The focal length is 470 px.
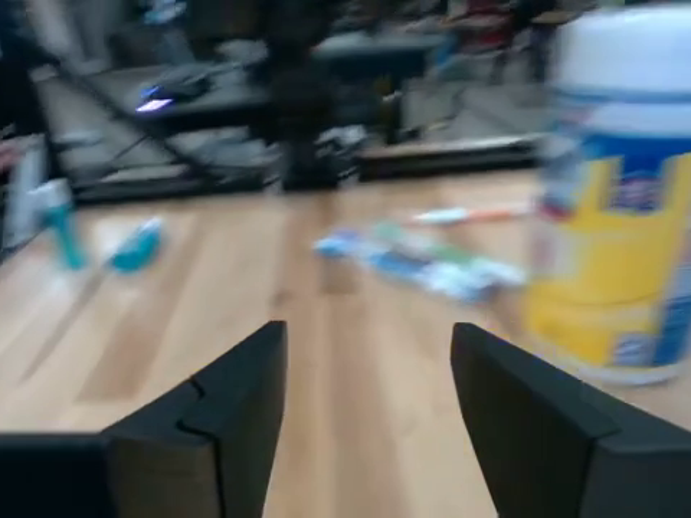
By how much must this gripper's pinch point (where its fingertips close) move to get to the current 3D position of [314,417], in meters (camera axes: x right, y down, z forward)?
(-0.026, 0.082, 0.187)

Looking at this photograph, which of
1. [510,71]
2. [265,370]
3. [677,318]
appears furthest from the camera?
[510,71]

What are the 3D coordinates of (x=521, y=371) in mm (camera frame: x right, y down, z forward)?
(29, 19, 79)

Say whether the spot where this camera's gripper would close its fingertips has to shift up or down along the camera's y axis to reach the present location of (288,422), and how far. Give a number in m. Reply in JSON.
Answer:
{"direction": "down", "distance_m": 0.084}

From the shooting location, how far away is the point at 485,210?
572 mm

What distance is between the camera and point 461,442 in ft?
0.90

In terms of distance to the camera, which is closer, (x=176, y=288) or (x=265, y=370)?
(x=265, y=370)

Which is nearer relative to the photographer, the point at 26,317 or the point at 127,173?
the point at 26,317

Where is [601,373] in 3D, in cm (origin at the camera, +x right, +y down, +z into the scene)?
(16.2, 7.3, 30.4)

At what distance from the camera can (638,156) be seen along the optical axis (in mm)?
241

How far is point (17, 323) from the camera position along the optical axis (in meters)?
0.41

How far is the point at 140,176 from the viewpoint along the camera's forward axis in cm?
72.7

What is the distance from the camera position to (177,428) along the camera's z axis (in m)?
0.06

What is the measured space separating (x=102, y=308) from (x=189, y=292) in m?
0.08

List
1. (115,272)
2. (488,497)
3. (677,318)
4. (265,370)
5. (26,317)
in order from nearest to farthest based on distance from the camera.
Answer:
1. (265,370)
2. (488,497)
3. (677,318)
4. (26,317)
5. (115,272)

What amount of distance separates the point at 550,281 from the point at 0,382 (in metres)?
0.40

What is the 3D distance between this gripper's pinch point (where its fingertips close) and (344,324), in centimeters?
27.7

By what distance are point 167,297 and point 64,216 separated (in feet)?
0.52

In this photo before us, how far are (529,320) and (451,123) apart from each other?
4433 millimetres

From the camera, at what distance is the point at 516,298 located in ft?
1.32

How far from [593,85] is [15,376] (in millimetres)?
432

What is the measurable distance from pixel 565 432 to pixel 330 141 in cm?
63.4

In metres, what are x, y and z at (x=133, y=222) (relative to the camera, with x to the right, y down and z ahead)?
(-0.282, -0.049, 0.608)

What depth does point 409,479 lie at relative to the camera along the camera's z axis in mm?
255

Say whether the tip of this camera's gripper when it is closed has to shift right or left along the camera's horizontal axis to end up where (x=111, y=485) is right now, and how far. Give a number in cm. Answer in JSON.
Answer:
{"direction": "left", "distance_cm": 2.4}

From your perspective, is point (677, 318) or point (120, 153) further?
point (120, 153)

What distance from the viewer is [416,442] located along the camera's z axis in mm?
276
